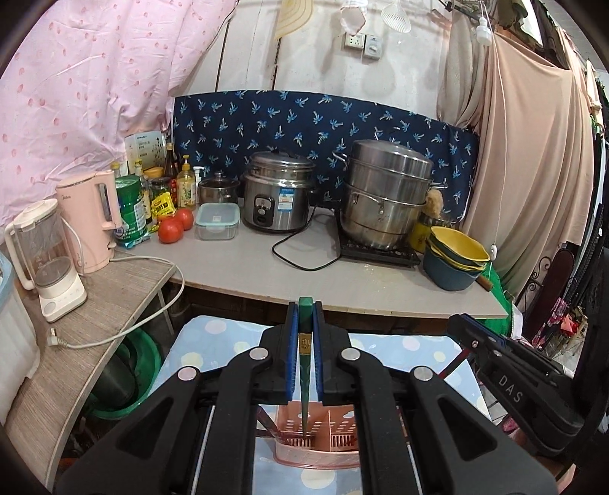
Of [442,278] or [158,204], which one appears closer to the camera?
[442,278]

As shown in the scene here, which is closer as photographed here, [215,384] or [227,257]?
[215,384]

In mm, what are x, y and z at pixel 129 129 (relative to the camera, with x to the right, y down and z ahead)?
(-713, -477, 657)

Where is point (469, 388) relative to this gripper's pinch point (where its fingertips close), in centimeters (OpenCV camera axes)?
(37.1, 28.6, 22.7)

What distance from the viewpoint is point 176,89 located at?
30.87 inches

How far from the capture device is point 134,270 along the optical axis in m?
0.478

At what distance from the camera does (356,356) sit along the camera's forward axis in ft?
0.240

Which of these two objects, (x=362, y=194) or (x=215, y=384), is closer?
(x=215, y=384)

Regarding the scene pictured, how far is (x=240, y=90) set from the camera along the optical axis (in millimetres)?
817

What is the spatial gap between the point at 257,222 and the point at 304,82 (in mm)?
700

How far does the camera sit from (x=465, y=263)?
1.892 ft

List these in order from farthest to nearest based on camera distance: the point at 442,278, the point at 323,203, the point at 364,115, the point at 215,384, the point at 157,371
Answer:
the point at 323,203 > the point at 364,115 > the point at 442,278 > the point at 157,371 > the point at 215,384

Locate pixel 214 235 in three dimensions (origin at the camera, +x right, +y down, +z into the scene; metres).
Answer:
(-0.290, -0.036, 0.707)

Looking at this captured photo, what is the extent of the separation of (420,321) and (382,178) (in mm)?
505

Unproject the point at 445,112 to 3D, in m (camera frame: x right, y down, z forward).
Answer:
(0.691, -0.658, 0.856)

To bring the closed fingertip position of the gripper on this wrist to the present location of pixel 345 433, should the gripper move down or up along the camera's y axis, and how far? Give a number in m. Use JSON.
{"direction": "down", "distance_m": 0.254}

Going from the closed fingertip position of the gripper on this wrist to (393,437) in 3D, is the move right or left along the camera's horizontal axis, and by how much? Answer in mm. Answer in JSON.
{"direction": "right", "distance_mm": 21}

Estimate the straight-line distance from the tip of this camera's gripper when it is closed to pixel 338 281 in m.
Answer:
0.509

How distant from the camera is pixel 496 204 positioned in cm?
78.4

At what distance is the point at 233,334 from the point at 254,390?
1.487 ft

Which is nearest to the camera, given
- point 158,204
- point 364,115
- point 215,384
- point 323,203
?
point 215,384

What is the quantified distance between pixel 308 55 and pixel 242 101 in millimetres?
384

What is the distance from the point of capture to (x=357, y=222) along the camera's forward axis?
71.8cm

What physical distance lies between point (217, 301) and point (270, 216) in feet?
1.076

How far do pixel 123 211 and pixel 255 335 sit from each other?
1.733ft

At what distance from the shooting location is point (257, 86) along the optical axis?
893 millimetres

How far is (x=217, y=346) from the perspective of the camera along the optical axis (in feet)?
1.411
